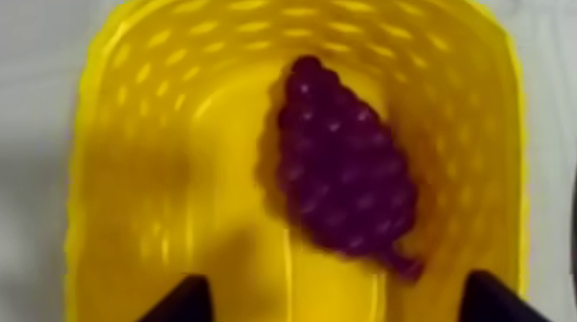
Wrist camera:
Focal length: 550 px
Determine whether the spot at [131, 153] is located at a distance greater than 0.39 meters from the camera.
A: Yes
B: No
B
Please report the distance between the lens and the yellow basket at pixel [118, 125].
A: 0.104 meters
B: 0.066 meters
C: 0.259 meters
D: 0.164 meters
C
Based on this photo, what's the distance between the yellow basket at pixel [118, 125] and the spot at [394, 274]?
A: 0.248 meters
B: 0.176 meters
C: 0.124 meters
B
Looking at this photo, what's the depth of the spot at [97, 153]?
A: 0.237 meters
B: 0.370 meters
A
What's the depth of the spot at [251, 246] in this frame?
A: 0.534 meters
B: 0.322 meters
B
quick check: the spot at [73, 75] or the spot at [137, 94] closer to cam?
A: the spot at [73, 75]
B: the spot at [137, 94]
B
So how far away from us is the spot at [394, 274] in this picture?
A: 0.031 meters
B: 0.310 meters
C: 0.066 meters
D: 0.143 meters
B
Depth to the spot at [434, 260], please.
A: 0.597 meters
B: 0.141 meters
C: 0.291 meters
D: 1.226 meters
C
